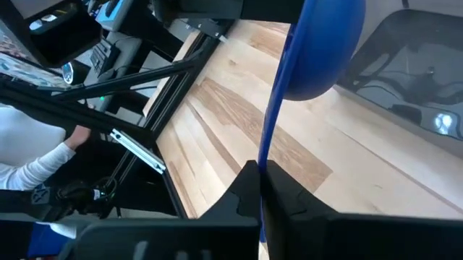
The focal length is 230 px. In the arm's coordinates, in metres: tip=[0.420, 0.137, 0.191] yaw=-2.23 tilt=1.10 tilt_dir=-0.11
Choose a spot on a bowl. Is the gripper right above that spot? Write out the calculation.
Bowl: at (317, 43)
Where the gripper would land: (387, 217)
Offset right in the picture ≈ 0.047 m (measured parallel to the ground, though from here the point appears left of the landing spot)
Offset up in the picture ≈ 0.031 m
Picture right, in the arm's axes = (cos(yaw), sin(yaw)) = (cos(-2.23), sin(-2.23)) = (-0.612, -0.790)
Picture up, in the arm's axes = (-sin(yaw), cos(yaw)) = (0.790, -0.612)
Move = offset right * picture right + offset up * picture up = 0.047 * (-0.612, -0.790) + 0.031 * (0.790, -0.612) = (-0.004, -0.056) m
New position = tip + move = (0.420, 0.137) + (-0.004, -0.056) = (0.416, 0.081) m
Length of the move = sqrt((-0.004)^2 + (-0.056)^2) = 0.056 m
Lined up (within 0.02 m)? 0.056 >= 0.02, so no
